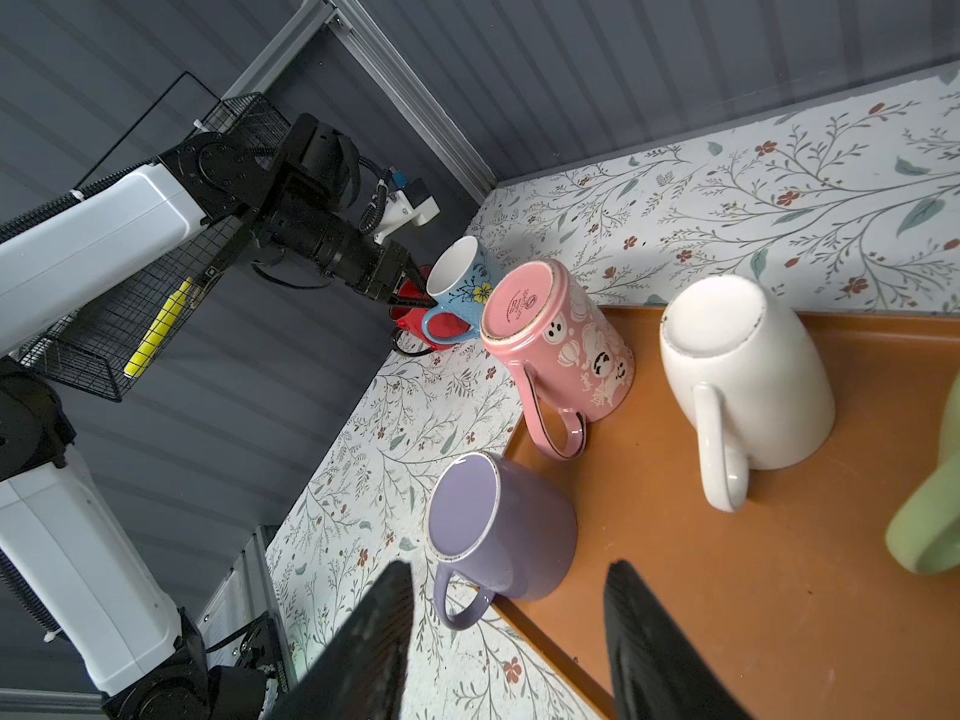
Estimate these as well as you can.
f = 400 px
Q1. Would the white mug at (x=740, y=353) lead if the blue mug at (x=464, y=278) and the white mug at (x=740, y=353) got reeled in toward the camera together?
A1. yes

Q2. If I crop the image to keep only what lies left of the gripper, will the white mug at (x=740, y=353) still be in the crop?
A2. no

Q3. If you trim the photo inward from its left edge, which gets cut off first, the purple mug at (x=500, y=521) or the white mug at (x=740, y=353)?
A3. the purple mug

